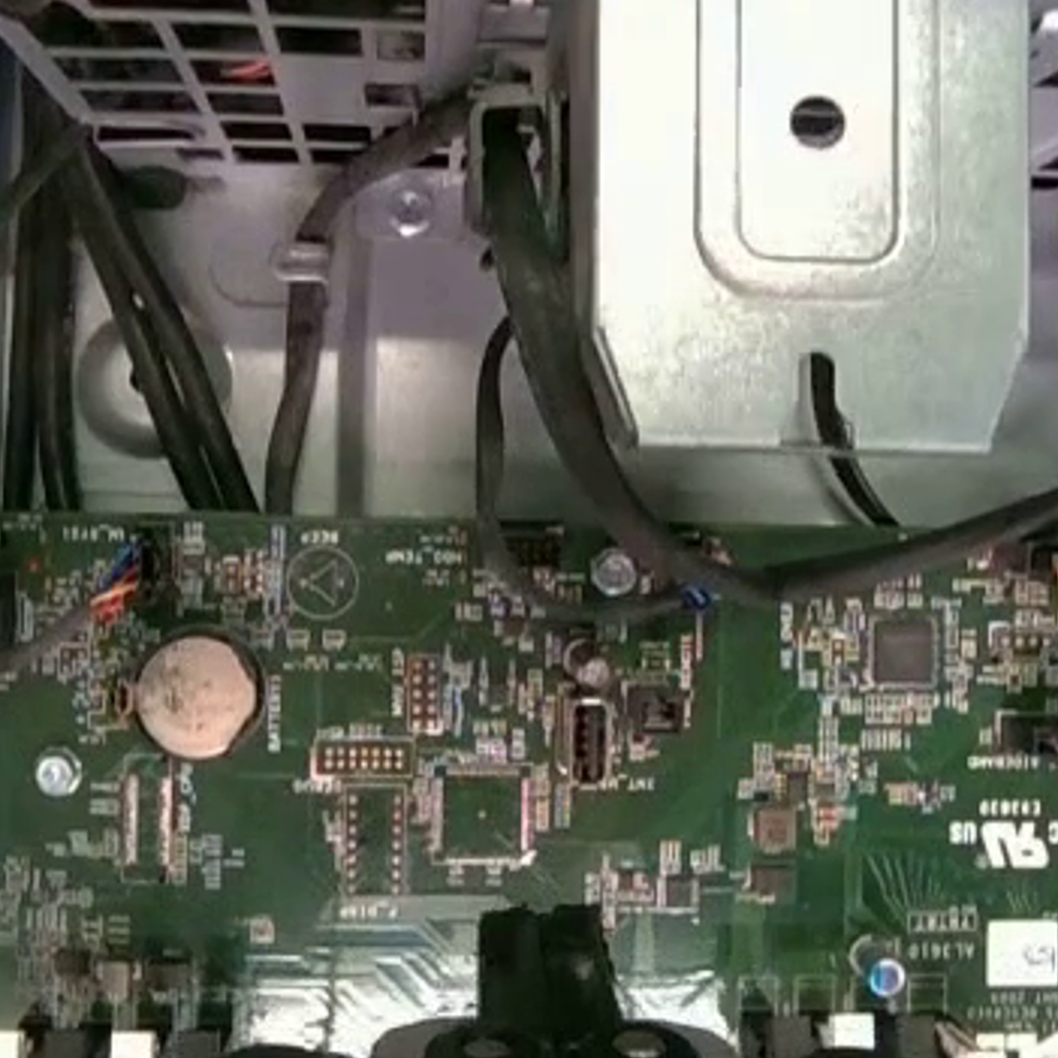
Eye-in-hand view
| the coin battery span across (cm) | 2 |
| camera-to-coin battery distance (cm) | 20 |
